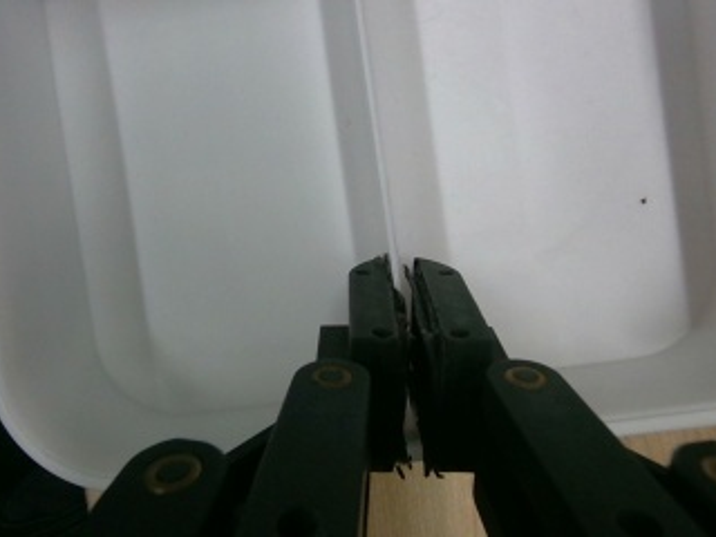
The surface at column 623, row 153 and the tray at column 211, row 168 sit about 146mm from each other.
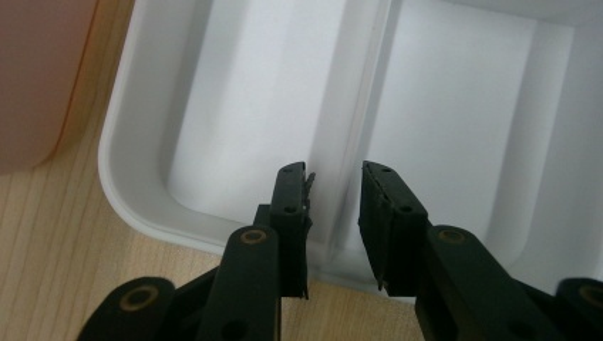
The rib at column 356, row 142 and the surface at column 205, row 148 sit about 61mm from each other.
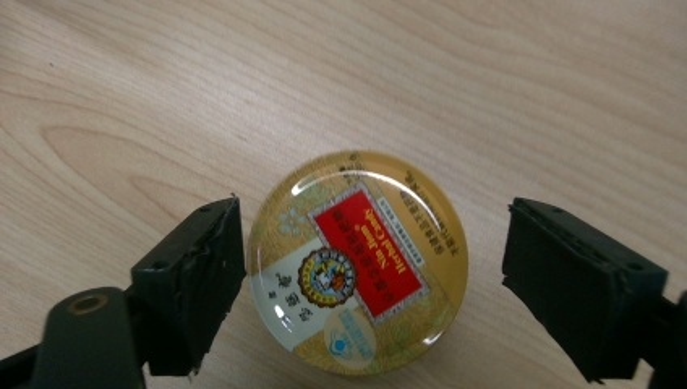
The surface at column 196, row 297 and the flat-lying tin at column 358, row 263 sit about 45mm from each other.
